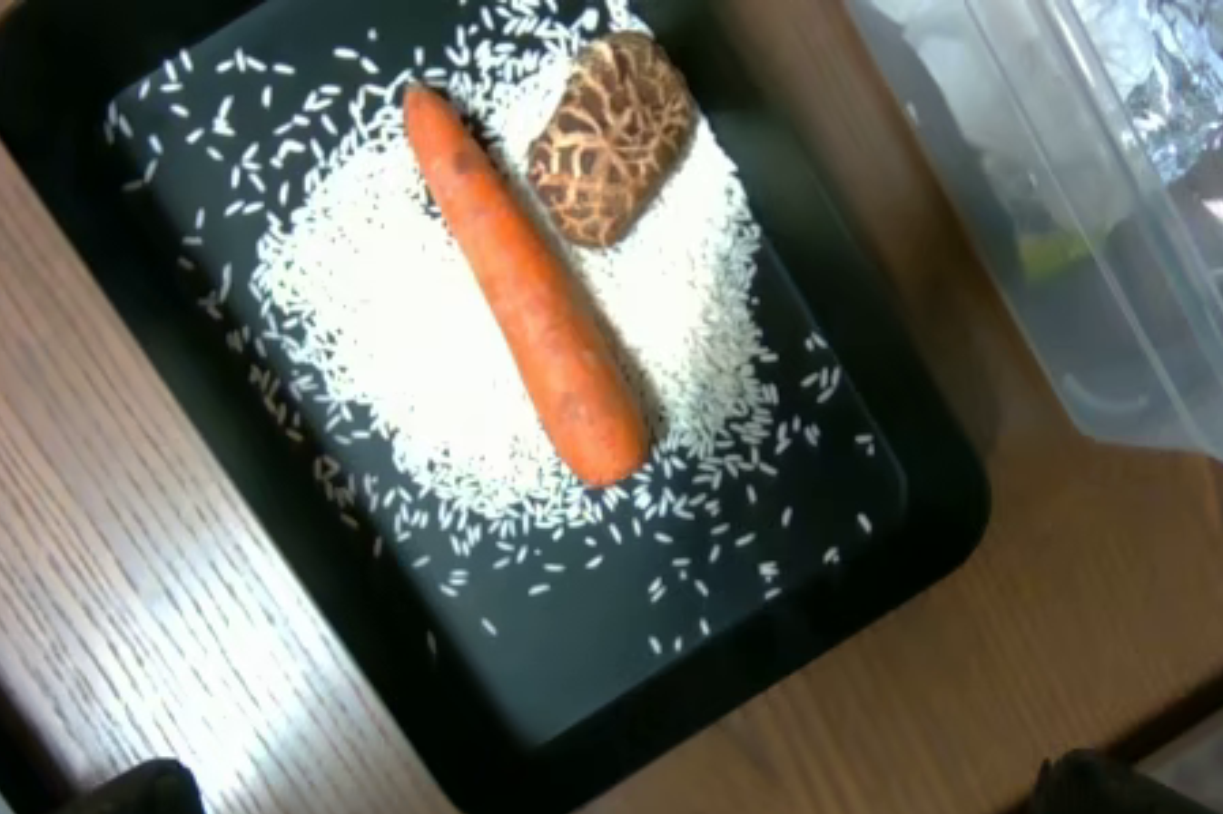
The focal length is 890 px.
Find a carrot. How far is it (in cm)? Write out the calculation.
Location: (576, 385)
Endpoints: (434, 93), (621, 477)
Size in the image = sqrt((621 - 434)**2 + (477 - 93)**2) = 427 px
Actual size ~ 13.0 cm
Distance from the camera = focal length * actual size / size in the image = 890 * 13.0 / 427 = 27.1 cm
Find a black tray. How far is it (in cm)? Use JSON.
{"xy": [540, 711], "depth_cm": 29.8}
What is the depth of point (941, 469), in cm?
28.2
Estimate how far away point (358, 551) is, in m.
0.288
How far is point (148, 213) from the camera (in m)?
0.276
